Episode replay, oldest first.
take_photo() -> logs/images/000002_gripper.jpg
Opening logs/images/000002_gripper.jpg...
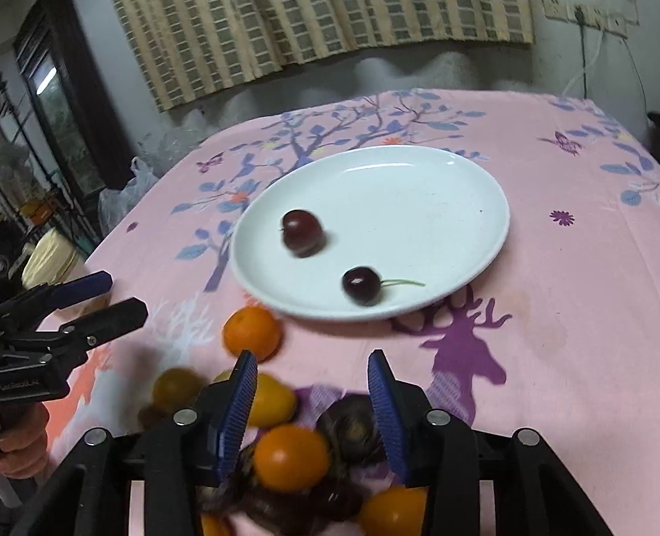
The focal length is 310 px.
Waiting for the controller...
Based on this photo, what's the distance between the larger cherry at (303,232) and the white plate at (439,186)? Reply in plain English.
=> Close to 157 millimeters.
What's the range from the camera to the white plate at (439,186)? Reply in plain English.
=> It's about 313 millimeters away.
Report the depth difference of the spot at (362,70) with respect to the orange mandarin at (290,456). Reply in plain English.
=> About 774 millimeters further away.
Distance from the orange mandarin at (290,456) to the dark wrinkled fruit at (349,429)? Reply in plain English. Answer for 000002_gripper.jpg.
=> Best guess: 39 millimeters.
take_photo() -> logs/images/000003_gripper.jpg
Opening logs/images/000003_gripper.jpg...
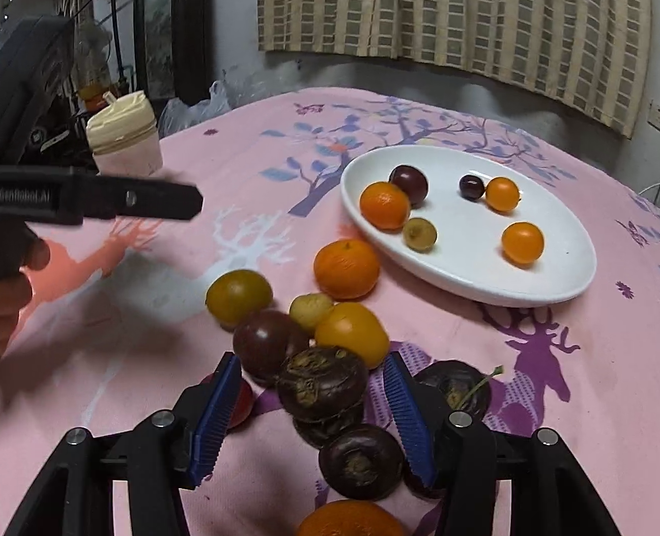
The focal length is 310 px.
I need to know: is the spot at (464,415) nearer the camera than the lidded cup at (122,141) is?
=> yes
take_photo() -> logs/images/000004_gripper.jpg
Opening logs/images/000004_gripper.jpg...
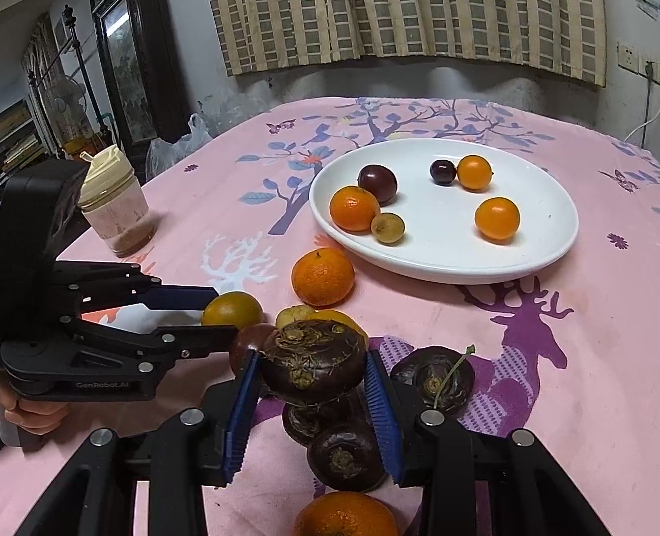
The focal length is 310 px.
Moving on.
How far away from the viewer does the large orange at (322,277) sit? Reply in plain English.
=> 209 millimeters.
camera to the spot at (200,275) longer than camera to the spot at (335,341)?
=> yes
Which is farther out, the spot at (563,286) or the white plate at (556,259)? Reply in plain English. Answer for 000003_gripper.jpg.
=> The white plate at (556,259) is further away.
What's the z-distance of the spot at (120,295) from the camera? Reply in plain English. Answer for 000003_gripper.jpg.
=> Estimated at 209 millimeters.
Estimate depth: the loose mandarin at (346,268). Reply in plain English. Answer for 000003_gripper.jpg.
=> The depth is 199 millimeters.
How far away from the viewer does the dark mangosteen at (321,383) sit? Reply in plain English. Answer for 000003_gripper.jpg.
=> The depth is 124 millimeters.
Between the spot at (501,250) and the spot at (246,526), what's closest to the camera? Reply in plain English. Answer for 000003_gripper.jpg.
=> The spot at (246,526) is in front.
